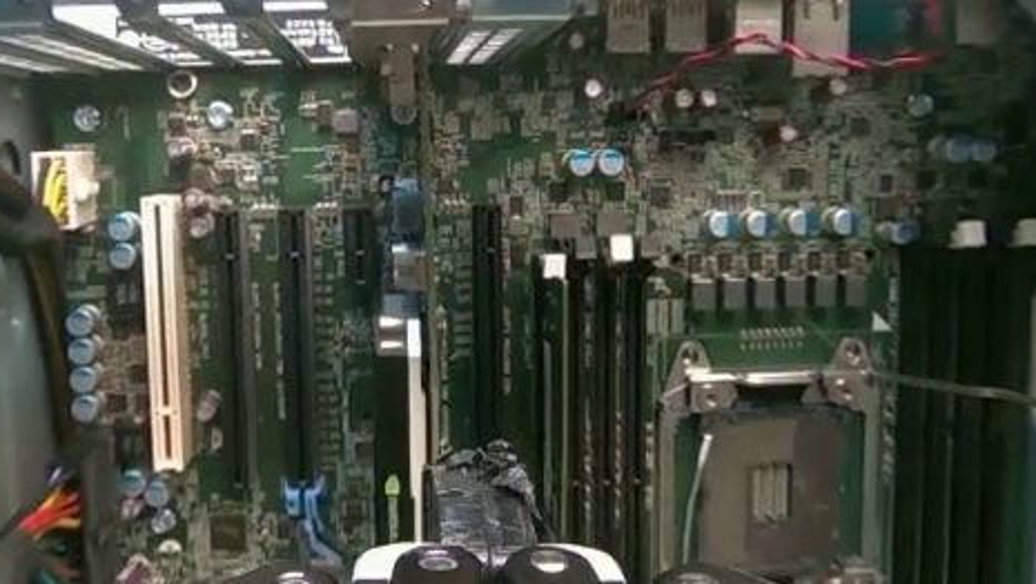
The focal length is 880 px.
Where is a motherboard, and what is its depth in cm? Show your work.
Location: (627, 237)
Opposite edges: (68, 286), (898, 304)
Span in pixels = √((898 − 68)² + (304 − 286)²) = 830 px
True span ≈ 27.4 cm
Depth = focal length × true span / span in pixels = 880 × 27.4 / 830 = 29.1 cm
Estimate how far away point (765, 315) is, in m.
0.292
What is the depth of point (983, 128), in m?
0.291
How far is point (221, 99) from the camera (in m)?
0.279
